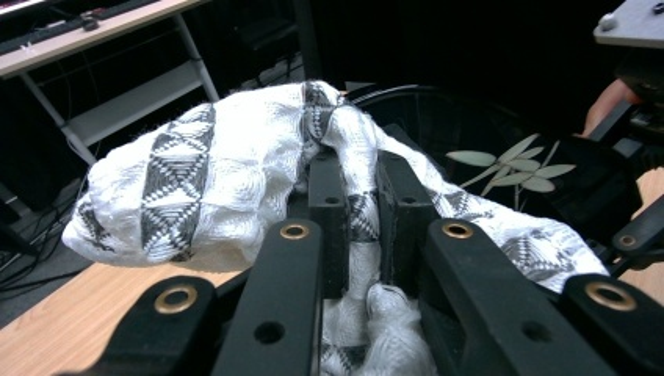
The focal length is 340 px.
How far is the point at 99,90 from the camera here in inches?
66.89

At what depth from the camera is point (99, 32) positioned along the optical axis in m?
1.29

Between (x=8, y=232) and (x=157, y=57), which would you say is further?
(x=157, y=57)

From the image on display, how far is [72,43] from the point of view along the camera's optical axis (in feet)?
4.11

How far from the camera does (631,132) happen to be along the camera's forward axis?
17.4cm

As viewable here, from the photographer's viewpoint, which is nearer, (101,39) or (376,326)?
(376,326)

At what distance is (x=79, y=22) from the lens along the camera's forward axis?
138.2 centimetres

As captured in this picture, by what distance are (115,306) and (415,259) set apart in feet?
1.37

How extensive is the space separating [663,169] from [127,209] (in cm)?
52.3

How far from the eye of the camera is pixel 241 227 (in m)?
0.09

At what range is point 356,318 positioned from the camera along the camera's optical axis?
0.09 meters

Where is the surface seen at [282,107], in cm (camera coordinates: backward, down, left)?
(-10.6, -2.5, 1.5)

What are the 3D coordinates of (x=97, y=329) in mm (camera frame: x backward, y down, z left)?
(-364, 153, 253)

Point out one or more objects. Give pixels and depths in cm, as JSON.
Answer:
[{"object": "white cloth", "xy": [194, 180], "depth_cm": 9.4}]

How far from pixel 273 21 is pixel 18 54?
1.20 m

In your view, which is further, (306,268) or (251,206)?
(251,206)

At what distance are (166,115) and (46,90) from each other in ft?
2.12

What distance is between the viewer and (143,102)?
5.903 feet
